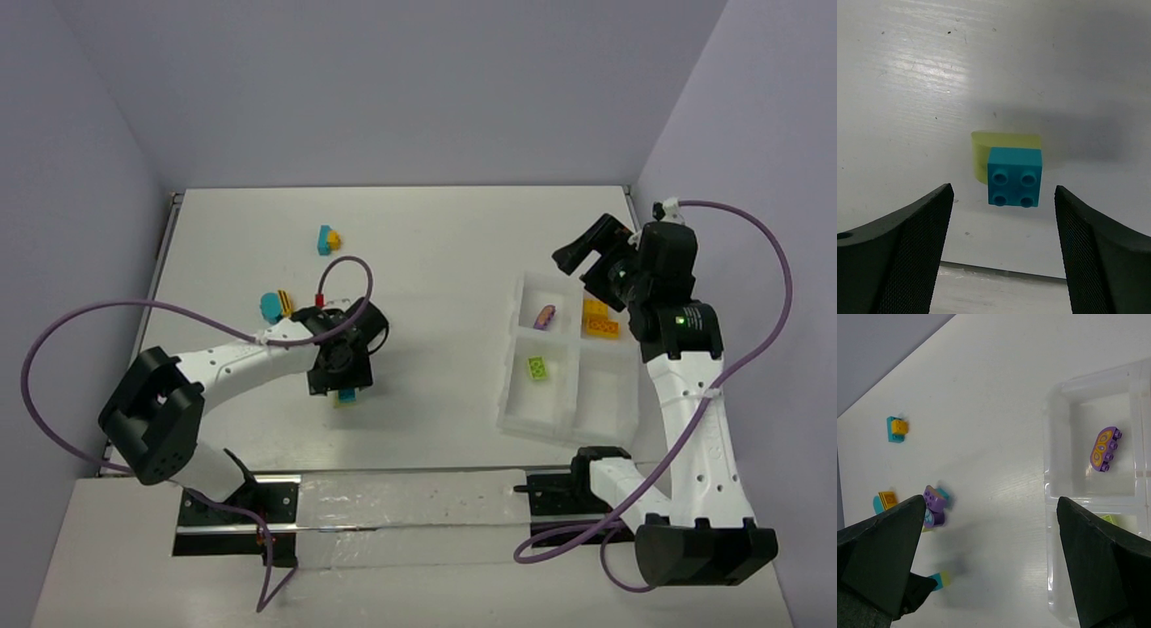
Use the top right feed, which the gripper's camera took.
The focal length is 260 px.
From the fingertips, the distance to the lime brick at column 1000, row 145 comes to 2.8 cm.
